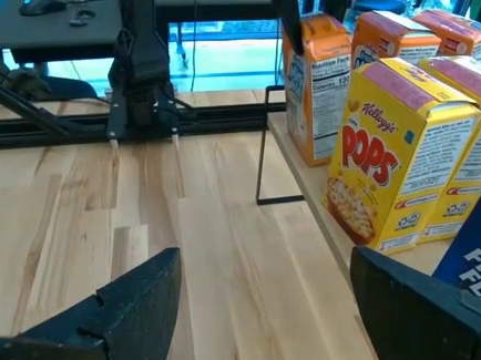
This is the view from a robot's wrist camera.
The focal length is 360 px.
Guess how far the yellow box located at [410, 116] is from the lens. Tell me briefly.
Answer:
Maybe 20.2 centimetres.
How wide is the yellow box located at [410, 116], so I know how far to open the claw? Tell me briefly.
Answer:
Close to 7.8 centimetres.
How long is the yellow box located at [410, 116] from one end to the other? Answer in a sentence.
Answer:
I'd put the yellow box located at [410, 116] at 12.6 centimetres.
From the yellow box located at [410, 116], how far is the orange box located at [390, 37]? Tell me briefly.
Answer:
About 13.8 centimetres, straight-line.
